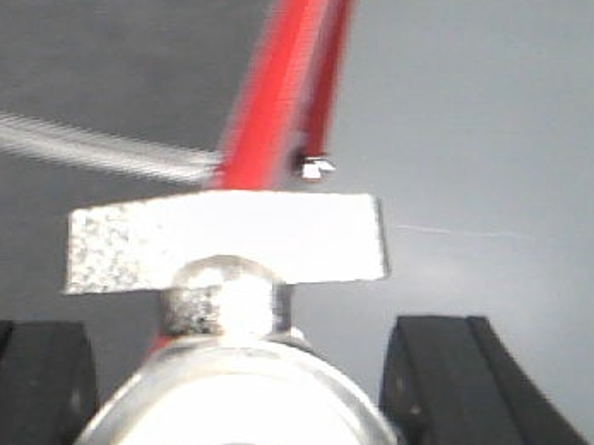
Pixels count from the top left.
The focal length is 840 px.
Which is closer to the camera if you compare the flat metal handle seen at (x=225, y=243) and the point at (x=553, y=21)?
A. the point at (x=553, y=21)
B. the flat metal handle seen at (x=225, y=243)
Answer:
B
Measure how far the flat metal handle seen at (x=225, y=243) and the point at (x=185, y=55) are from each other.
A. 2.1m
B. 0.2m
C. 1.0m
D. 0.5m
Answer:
D
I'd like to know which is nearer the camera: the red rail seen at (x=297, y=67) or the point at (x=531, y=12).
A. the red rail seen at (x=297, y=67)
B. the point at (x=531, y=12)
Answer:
A
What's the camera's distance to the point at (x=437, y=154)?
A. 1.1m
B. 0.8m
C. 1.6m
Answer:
C
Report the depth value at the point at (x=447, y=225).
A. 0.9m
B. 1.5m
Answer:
B
